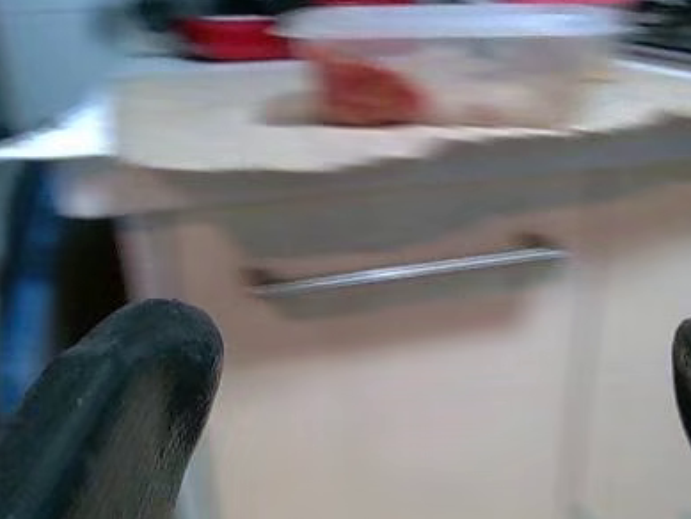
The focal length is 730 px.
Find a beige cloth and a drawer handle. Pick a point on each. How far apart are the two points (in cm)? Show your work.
Beige cloth: pixel (240, 119), depth ≈ 45.9 cm
Drawer handle: pixel (535, 251), depth ≈ 48.7 cm
Offset in the image plane ≈ 20.8 cm
Depth offset = 48.7 − 45.9 = 2.8 cm
Distance = √(offset in the image plane² + depth offset²) = √(20.8² + 2.8²) = 21.0 cm
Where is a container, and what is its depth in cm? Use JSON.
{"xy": [457, 64], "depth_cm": 40.0}
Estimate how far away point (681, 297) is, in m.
0.56
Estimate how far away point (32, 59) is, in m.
0.87
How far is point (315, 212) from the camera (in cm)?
44.2
